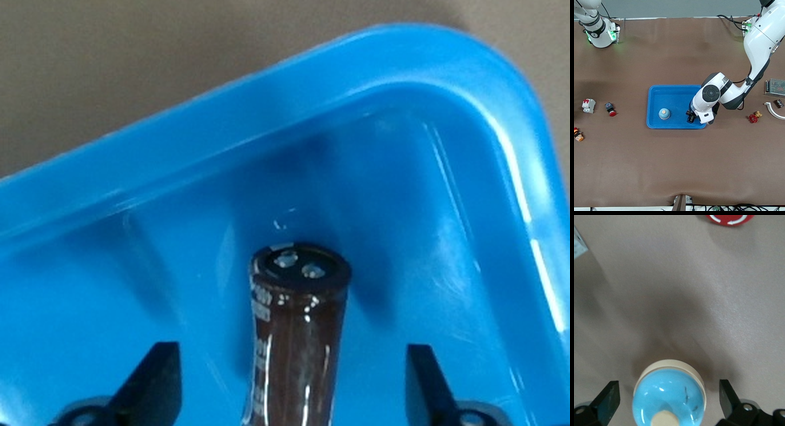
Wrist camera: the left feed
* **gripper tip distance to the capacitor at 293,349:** 26 mm
